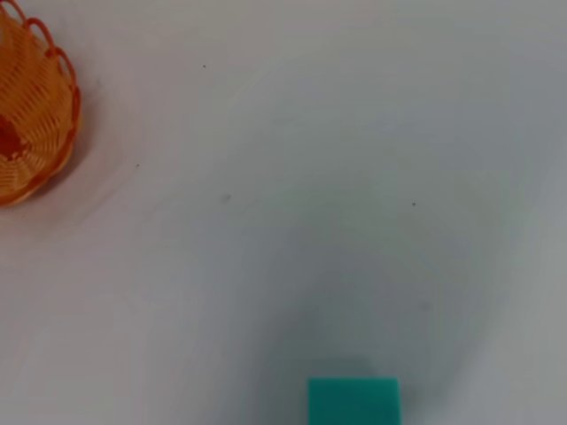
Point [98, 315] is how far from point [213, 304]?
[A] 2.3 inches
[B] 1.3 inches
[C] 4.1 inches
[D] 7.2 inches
B
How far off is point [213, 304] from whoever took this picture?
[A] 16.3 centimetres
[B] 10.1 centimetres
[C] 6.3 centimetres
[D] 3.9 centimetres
A
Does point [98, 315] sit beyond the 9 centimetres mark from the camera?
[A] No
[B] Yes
B
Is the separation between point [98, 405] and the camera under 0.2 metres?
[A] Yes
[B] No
A
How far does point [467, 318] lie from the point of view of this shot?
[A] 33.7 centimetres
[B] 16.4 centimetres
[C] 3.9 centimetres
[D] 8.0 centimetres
B
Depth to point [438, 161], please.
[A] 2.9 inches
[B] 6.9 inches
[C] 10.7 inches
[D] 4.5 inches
B
